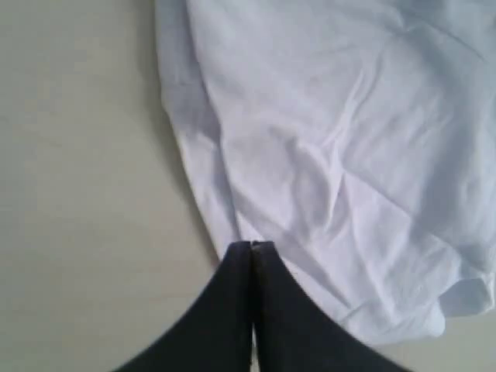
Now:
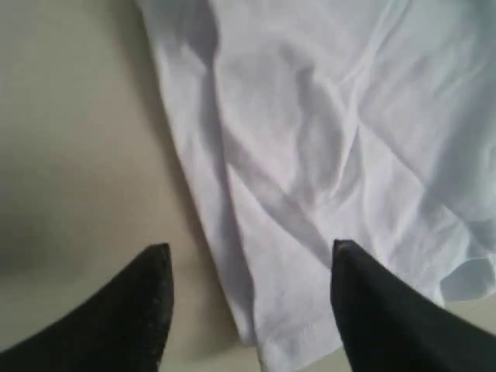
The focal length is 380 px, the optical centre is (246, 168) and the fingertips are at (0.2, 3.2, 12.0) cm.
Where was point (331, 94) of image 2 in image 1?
[314, 155]
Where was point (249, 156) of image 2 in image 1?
[253, 205]
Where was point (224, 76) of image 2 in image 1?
[228, 151]
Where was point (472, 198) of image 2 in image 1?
[456, 226]
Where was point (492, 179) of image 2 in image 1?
[473, 210]
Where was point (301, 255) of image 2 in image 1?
[303, 280]
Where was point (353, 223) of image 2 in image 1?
[347, 252]
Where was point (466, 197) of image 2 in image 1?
[451, 225]
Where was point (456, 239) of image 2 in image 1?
[447, 262]
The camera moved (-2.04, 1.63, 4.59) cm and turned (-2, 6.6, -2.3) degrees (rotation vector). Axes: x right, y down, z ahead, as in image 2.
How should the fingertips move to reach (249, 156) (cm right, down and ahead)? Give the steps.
In image 1: (253, 205)
Lens distortion: small
With the camera's turn undone = (253, 205) rotated by (2, -6.6, 2.3) degrees = (208, 191)
Disparity in x = 208 - 249 = -41 px
Pixels from centre = 208 - 246 = -38 px
Depth = (focal length × move right - pixels from centre × move ahead) / disparity = (380 × (-2.04) - (-38) × 4.59) / (-41) = (-775.2 - (-174.42)) / (-41) = -600.78 / (-41) = 14.7 cm
Right of the camera = (x - centre x) × depth / focal length = (249 - 246) × 14.7 / 380 = 0.1 cm
Down from the camera = (y - centre y) × depth / focal length = (156 - 168) × 14.7 / 380 = -0.5 cm
From the fingertips = (right, down, depth) - fingertips = (0.1, -0.5, 14.7) - (0.2, 3.2, 12.0) = (-0.1, -3.7, 2.7) cm
Would closing now pinch that exact spot? no
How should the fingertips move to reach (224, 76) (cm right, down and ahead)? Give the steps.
In image 1: (228, 151)
Lens distortion: small
With the camera's turn undone = (228, 151) rotated by (2, -6.6, 2.3) degrees = (185, 136)
Disparity in y = 136 - 76 = 60 px
Pixels from centre = 136 - 168 = -32 px
Depth = (focal length × move down - pixels from centre × move ahead) / disparity = (380 × 1.63 - (-32) × 4.59) / 60 = (619.4 - (-146.88)) / 60 = 766.28 / 60 = 12.8 cm
Right of the camera = (x - centre x) × depth / focal length = (224 - 246) × 12.8 / 380 = -0.7 cm
Down from the camera = (y - centre y) × depth / focal length = (76 - 168) × 12.8 / 380 = -3.1 cm
From the fingertips = (right, down, depth) - fingertips = (-0.7, -3.1, 12.8) - (0.2, 3.2, 12.0) = (-0.9, -6.3, 0.8) cm
Would closing now pinch that exact spot? no
